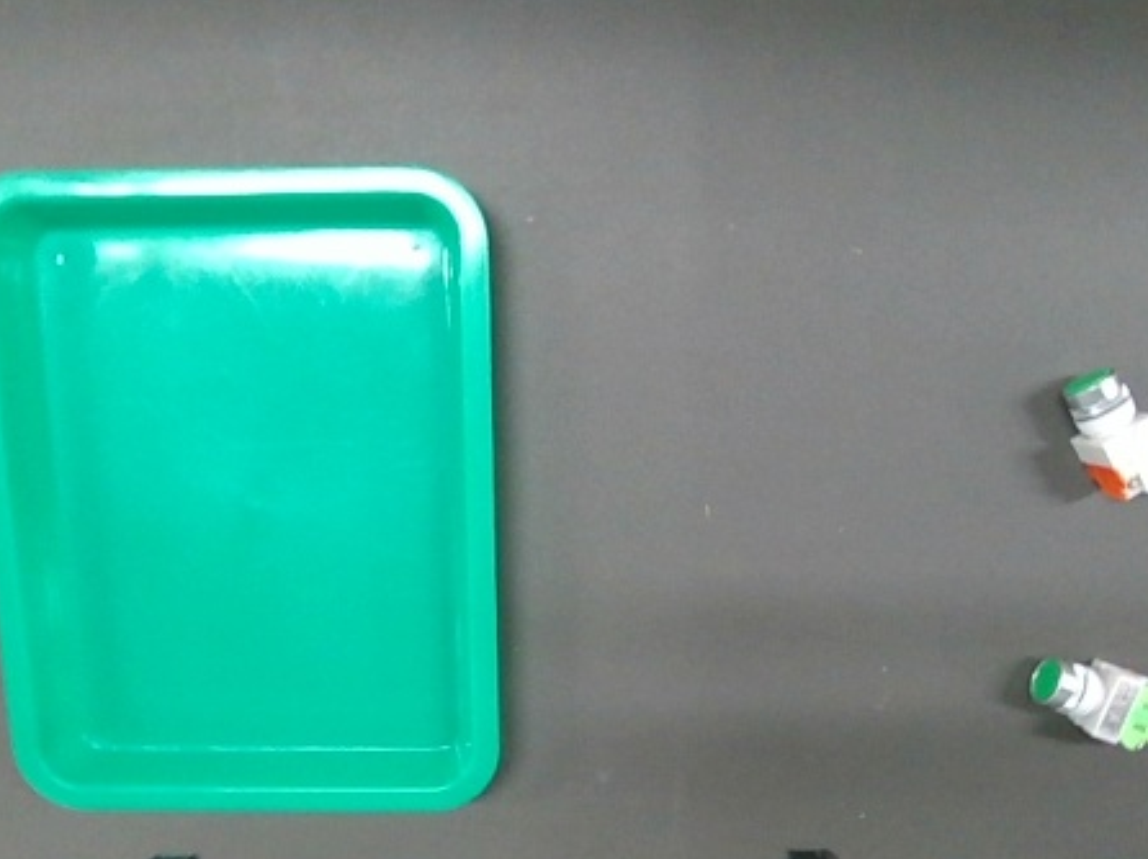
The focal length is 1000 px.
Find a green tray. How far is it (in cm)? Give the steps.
Location: (230, 366)
Opposite edges: (221, 171), (234, 808)
Size in pixels = √((234 − 221)² + (808 − 171)²) = 637 px
Physical size ≈ 32.8 cm
Depth = focal length × physical size ÷ size in pixels = 1000 × 32.8 ÷ 637 = 51.5 cm
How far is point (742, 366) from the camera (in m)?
0.52
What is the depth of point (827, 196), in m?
0.50
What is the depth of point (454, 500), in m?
0.53
